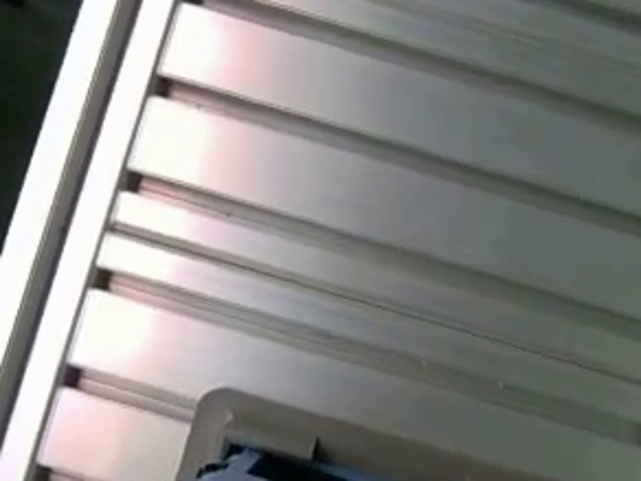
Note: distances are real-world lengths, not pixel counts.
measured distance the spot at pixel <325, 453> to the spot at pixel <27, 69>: 101.2cm.
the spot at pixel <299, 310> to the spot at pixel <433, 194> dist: 7.0cm.
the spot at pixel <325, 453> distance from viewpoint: 32.5cm.
